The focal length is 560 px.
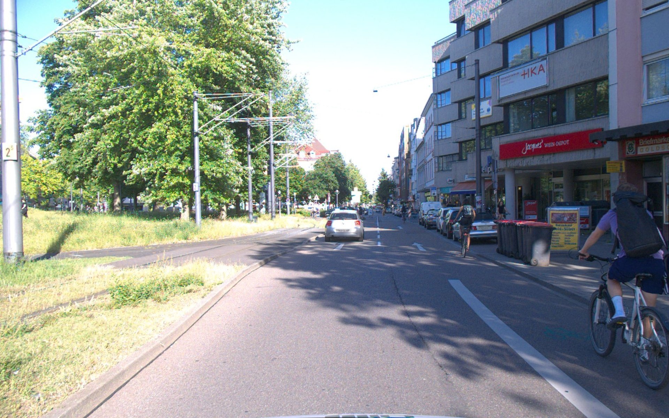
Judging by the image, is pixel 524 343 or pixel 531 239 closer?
pixel 524 343

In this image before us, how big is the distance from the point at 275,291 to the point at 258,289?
0.42 metres

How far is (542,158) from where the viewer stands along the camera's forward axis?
32.4 metres

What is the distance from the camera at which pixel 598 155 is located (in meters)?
28.7

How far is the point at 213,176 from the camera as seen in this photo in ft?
109

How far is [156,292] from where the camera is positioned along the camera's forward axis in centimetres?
928

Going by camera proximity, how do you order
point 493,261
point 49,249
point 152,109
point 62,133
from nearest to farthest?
point 493,261 < point 49,249 < point 152,109 < point 62,133

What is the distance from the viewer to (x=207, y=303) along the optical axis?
328 inches

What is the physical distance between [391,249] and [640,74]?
10527mm

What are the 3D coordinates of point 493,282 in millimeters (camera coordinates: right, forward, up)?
(3200, 11697, -1518)

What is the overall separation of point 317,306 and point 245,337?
7.50 feet

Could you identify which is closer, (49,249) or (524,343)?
(524,343)

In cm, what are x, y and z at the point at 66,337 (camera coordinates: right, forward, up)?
(-302, 621, -139)

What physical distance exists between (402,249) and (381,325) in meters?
13.0

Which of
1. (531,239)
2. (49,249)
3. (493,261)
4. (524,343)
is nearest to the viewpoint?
(524,343)

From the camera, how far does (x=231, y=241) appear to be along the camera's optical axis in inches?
1009

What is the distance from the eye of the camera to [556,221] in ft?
52.1

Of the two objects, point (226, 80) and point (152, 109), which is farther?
point (226, 80)

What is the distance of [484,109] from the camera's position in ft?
147

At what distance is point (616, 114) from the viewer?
67.9 feet

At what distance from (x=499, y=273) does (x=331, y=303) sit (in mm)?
5614

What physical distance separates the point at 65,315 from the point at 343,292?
15.4 ft

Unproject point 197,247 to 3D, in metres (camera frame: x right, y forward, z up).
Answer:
(-5.69, 22.43, -1.57)
